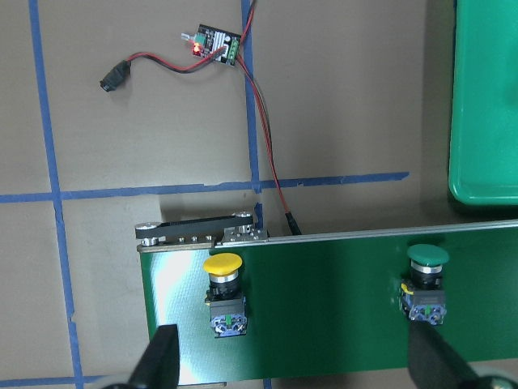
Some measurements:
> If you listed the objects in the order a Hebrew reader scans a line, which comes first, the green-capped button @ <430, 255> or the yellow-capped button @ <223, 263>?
the green-capped button
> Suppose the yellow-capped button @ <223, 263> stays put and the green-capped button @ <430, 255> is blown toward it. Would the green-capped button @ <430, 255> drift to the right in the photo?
no
